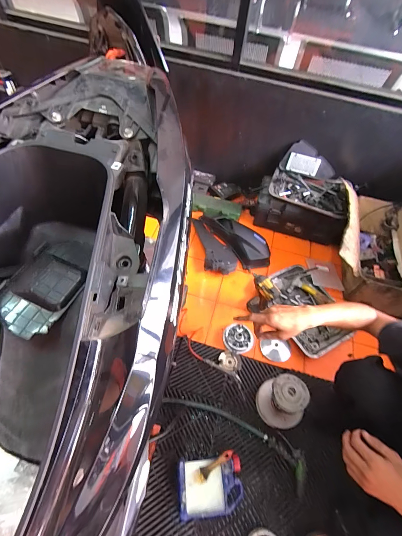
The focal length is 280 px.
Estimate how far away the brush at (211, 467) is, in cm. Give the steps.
Edges: (196, 481), (231, 449)
True span across the line of sight ≈ 14.3 cm
Span in the image = √((231 − 196)² + (481 − 449)²) = 47 px
Distance from the camera = focal length × true span ÷ span in the image = 280 × 14.3 ÷ 47 = 85.2 cm
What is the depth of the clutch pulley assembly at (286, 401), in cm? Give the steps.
Edges: (283, 373), (283, 430)
True span across the line of sight ≈ 19.1 cm
Span in the image = 430 − 373 = 57 px
Distance from the camera = focal length × true span ÷ span in the image = 280 × 19.1 ÷ 57 = 93.8 cm
